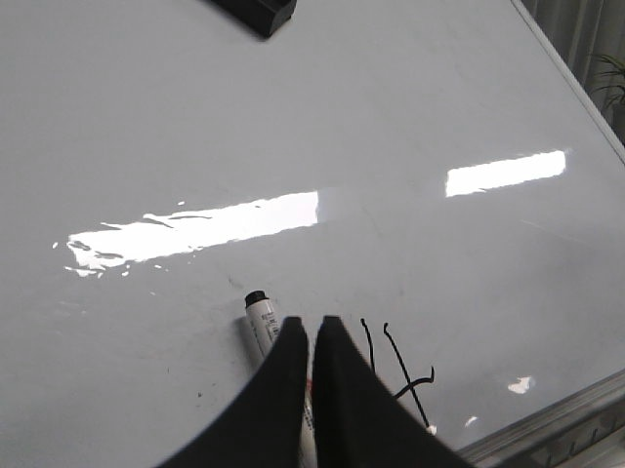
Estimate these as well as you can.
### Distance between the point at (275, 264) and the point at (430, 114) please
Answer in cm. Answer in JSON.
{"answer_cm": 24.4}

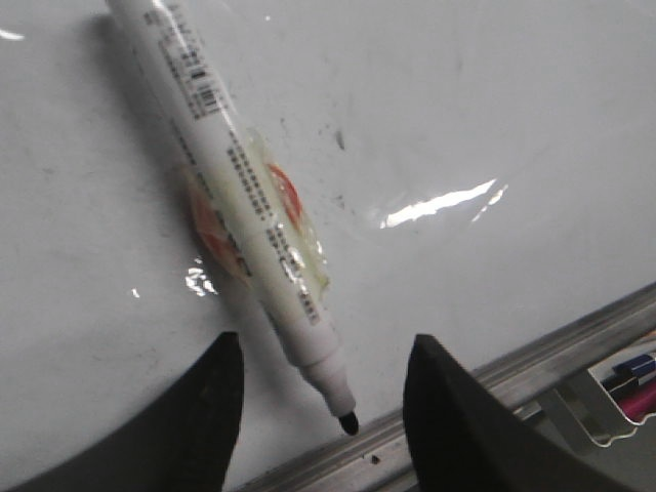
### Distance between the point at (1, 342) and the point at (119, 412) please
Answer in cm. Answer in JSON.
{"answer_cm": 3.3}

